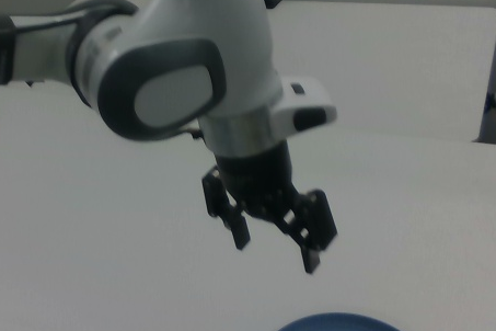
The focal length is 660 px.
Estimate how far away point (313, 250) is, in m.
0.692
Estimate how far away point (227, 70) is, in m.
0.576
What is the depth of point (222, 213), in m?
0.758
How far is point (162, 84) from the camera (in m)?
0.543
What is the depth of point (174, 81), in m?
0.544
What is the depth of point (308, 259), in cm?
70.1
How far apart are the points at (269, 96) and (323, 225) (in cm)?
15.1
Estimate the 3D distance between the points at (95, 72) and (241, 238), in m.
0.310
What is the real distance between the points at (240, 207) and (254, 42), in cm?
20.6
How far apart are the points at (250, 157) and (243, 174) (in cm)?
1.9
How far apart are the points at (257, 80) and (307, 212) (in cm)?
14.8
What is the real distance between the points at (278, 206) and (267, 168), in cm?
5.6
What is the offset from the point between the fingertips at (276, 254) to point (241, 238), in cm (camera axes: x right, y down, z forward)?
-3.7, -1.6, 2.0
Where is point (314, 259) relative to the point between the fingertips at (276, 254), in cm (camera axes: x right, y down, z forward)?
3.2, -0.4, -5.1
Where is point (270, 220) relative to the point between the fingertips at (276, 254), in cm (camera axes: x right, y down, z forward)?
-1.3, -4.4, -4.8
